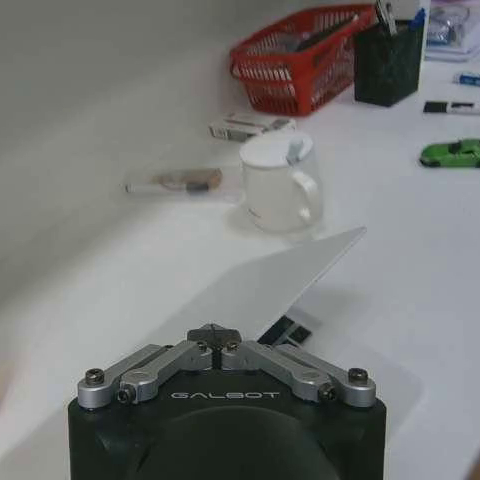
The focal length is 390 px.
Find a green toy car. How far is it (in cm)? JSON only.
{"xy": [461, 152], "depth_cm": 47.4}
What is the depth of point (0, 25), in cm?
48.9
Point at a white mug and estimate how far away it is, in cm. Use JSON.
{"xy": [280, 182], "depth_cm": 43.0}
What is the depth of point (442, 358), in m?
0.32
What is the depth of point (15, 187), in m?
0.57
